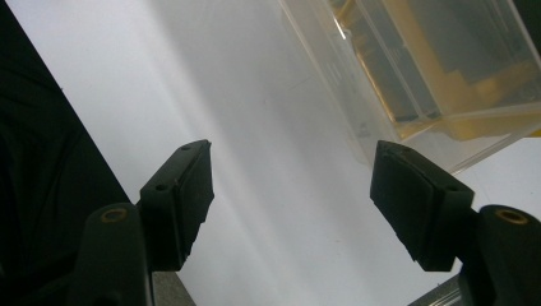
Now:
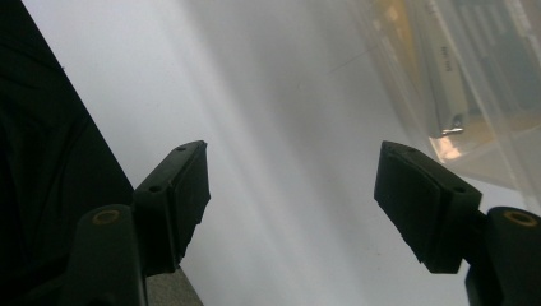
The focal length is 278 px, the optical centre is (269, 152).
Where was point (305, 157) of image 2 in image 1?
[273, 160]
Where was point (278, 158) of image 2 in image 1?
[250, 162]
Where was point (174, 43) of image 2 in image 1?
[158, 67]
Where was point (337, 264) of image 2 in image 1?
[303, 252]
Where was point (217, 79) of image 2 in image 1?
[196, 96]
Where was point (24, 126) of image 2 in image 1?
[24, 140]
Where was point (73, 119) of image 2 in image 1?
[68, 132]
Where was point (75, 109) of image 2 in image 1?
[70, 123]
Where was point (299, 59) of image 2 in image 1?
[264, 78]
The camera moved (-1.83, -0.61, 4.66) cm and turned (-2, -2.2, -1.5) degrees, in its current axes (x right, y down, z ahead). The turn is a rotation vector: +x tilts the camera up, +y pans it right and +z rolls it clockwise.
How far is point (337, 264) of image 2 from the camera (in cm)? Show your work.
Same point in image 1: (303, 252)
Lens distortion: small
Corrected for the turn = (303, 252) rotated by (2, 2.2, 1.5) degrees = (311, 243)
Parallax in x = 311 - 337 = -26 px
Pixels from centre = 311 - 269 = 42 px
Depth = (focal length * move right - pixels from centre * move ahead) / parallax = (278 * (-1.83) - 42 * 4.66) / (-26) = (-508.74 - 195.72) / (-26) = -704.46 / (-26) = 27.1 cm
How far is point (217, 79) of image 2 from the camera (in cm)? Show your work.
Same point in image 1: (196, 96)
Lens distortion: small
Corrected for the turn = (196, 96) rotated by (2, 2.2, 1.5) degrees = (208, 85)
Parallax in x = 208 - 217 = -9 px, too small to triangulate
Estimated depth ≈ 25.6 cm
